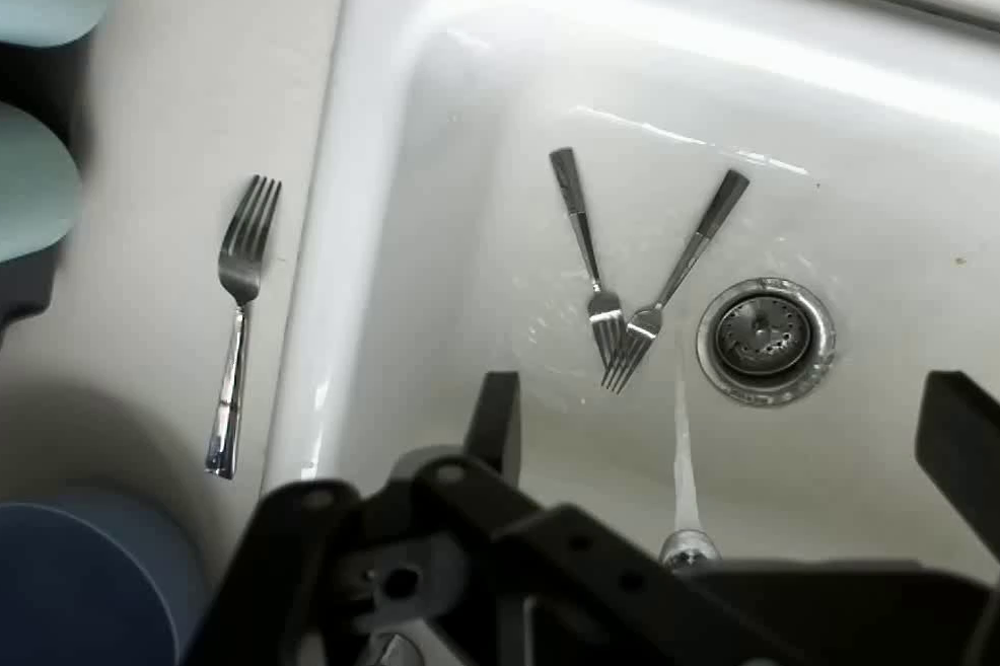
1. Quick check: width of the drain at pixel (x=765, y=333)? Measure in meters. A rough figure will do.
0.11 m
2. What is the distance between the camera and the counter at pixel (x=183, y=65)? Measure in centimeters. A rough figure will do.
42 cm
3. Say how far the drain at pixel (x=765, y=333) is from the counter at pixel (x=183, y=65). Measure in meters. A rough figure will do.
0.44 m
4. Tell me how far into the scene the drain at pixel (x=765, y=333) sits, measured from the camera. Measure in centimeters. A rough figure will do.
60 cm
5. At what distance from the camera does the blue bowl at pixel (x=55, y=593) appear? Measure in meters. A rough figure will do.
0.53 m
